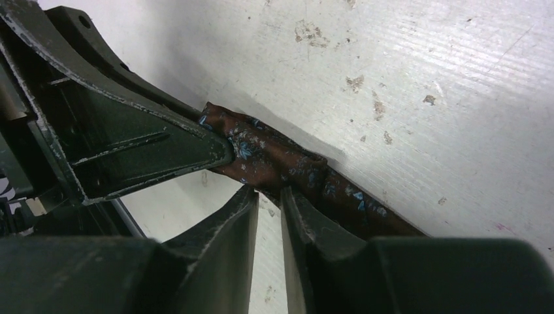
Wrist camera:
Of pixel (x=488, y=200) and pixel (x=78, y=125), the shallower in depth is pixel (x=488, y=200).
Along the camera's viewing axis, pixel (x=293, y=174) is 140 mm out.
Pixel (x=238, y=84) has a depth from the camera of 177 mm.
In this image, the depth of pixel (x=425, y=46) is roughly 111 mm.
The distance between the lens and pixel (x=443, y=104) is 110 mm.
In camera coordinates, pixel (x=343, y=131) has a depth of 137 mm.
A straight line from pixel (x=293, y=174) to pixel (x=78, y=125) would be 114 mm long.
